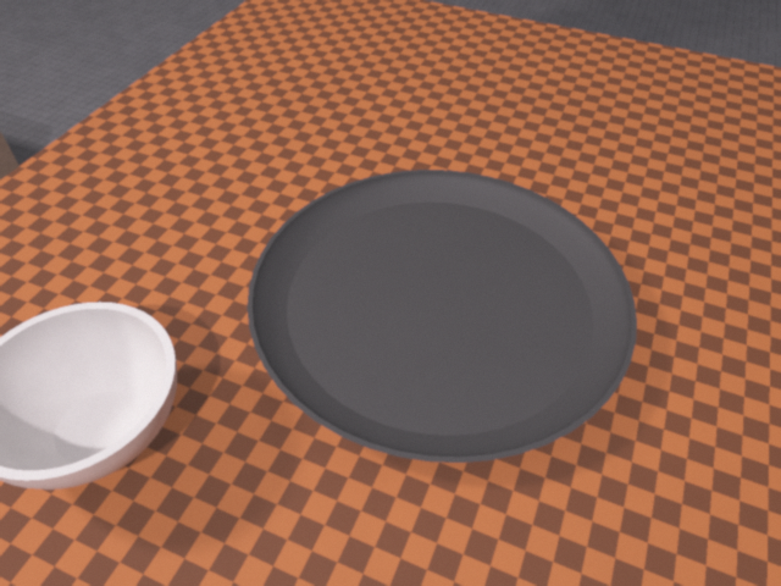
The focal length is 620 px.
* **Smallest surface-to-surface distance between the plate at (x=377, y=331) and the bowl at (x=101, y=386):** 0.041 m
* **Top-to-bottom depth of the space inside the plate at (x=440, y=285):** 0.012 m
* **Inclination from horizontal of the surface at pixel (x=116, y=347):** 58 deg
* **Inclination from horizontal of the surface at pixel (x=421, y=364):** 0 deg
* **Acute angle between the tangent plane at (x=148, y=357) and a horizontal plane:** 60 deg
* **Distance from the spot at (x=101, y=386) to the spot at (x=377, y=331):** 0.145 m
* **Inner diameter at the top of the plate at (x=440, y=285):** 0.210 m
